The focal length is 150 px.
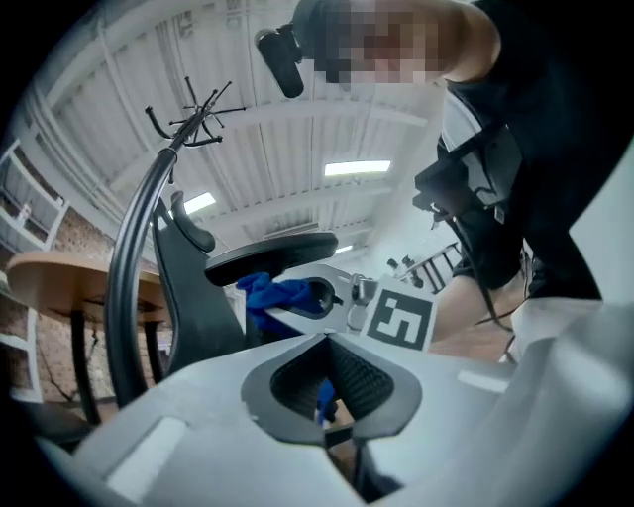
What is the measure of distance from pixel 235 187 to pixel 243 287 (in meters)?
2.841

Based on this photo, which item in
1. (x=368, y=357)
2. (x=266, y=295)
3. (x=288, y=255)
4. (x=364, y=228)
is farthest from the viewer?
(x=364, y=228)

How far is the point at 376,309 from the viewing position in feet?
0.413

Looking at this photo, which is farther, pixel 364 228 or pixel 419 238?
pixel 364 228

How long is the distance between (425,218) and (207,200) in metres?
3.883

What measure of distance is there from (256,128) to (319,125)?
917 millimetres

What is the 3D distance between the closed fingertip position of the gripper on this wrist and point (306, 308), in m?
0.069

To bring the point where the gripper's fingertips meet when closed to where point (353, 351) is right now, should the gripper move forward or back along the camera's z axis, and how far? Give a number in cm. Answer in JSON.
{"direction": "back", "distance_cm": 3.0}

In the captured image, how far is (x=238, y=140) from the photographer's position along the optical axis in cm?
161.5

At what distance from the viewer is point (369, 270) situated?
5192 mm

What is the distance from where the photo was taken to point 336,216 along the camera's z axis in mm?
4090

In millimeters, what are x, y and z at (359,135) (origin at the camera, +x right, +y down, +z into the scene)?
(628, -2093, 2075)

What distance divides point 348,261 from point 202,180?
15.676ft

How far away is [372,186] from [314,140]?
177.4 centimetres

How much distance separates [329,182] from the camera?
9.558 feet

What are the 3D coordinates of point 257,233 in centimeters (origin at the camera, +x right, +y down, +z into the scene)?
(-163.9, -60.2, 351.4)

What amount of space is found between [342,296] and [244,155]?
2640mm

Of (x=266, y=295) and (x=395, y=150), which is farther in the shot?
(x=395, y=150)

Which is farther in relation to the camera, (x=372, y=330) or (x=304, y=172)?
(x=304, y=172)

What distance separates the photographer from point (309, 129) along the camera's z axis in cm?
182.9

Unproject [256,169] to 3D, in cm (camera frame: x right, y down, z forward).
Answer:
(-111.2, -146.9, 215.5)

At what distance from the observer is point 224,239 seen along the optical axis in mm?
3162

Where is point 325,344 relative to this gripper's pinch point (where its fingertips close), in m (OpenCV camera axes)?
(-0.006, 0.010, -0.011)

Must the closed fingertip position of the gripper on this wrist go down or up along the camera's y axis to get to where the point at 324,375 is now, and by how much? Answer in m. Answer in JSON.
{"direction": "down", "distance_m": 0.038}

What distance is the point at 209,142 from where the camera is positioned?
28.9 cm

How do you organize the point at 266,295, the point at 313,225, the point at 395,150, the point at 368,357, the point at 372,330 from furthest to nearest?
the point at 313,225
the point at 395,150
the point at 266,295
the point at 372,330
the point at 368,357

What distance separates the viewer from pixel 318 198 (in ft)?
9.786
